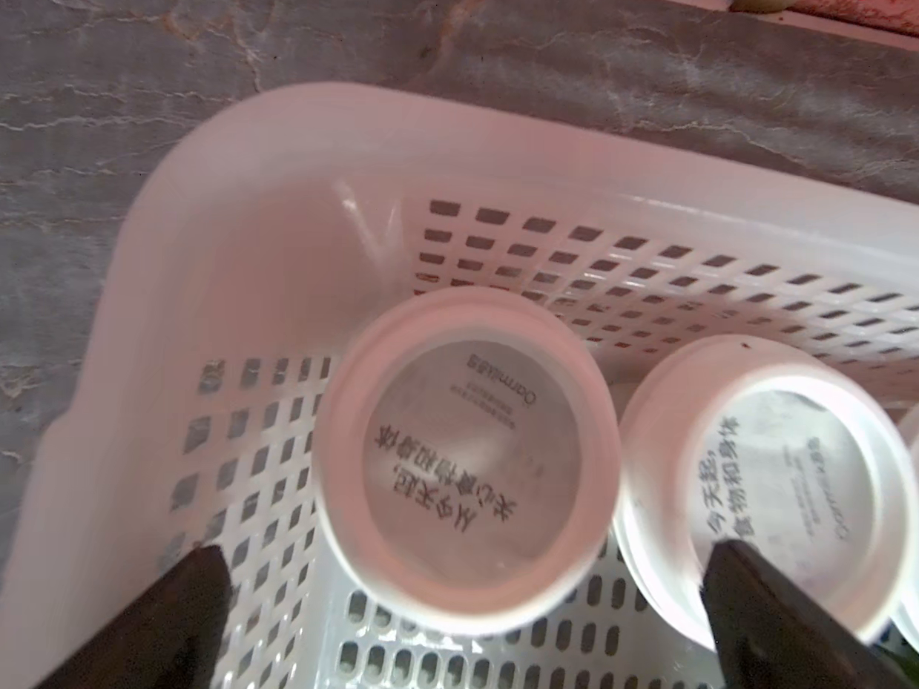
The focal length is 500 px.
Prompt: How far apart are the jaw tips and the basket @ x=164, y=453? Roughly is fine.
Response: I'd put it at 6 cm.

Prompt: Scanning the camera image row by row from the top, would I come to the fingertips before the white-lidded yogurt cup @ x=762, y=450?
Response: No.

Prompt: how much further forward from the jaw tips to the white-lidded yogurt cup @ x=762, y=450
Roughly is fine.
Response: Roughly 3 cm ahead of the tips.

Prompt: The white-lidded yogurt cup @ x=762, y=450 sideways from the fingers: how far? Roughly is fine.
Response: For the white-lidded yogurt cup @ x=762, y=450: 7 cm right.

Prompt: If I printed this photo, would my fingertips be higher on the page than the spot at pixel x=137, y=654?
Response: Yes.

